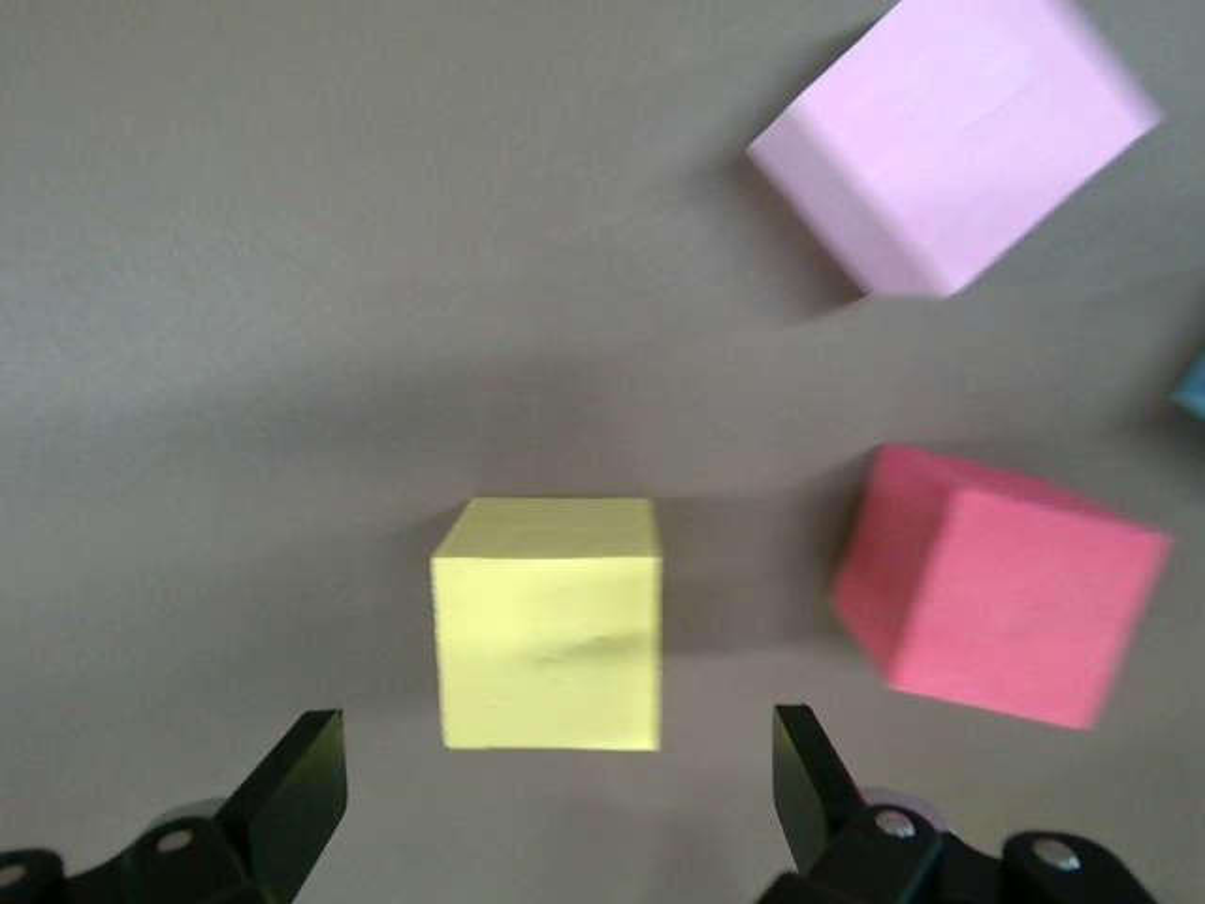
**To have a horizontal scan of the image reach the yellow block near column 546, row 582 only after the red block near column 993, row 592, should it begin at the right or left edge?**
right

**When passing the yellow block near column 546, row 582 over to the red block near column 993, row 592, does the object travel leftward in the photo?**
no

